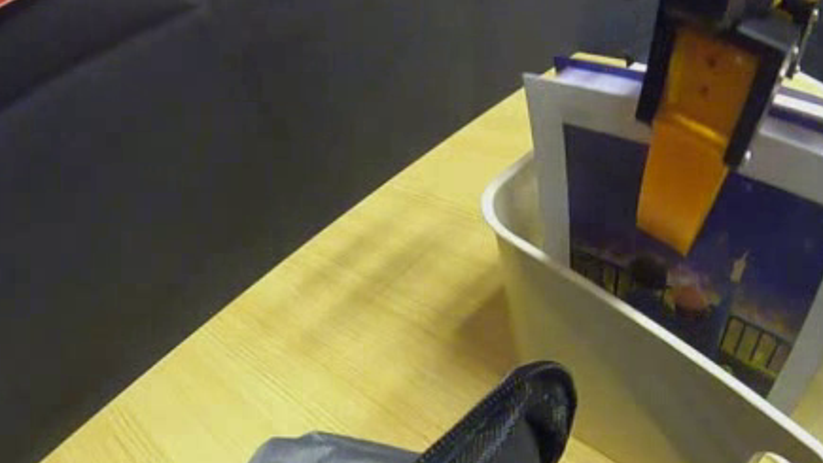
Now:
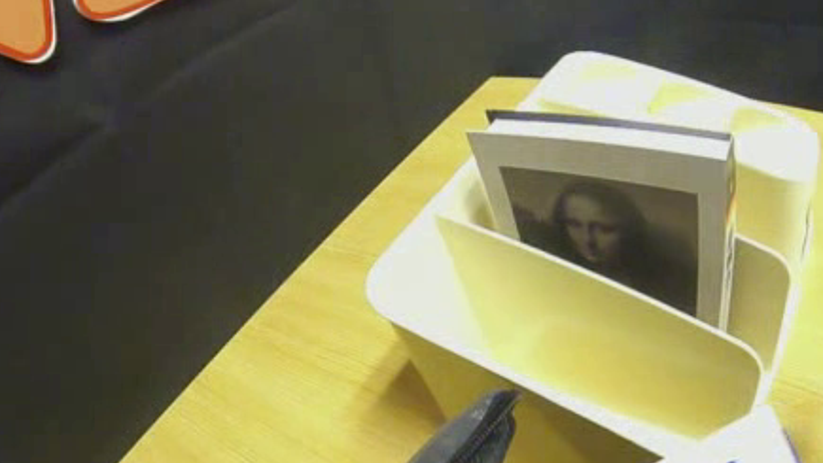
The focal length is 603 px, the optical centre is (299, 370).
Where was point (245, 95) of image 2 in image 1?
[347, 9]
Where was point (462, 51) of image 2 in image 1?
[559, 19]
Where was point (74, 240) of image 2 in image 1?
[141, 124]
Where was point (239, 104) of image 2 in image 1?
[340, 17]
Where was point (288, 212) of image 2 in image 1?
[365, 141]
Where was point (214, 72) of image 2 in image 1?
out of view
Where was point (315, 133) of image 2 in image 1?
[407, 64]
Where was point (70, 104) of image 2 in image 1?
out of view
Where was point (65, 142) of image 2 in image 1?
[155, 17]
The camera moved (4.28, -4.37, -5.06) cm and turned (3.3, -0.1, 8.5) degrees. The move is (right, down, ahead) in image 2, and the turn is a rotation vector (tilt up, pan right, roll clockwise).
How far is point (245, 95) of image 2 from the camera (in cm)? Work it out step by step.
Match in image 1: (347, 9)
Lens distortion: too large to triangulate
Estimated depth ~ 51.4 cm
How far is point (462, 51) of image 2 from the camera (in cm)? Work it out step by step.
Match in image 1: (559, 19)
Lens distortion: too large to triangulate
Estimated depth ~ 72.0 cm
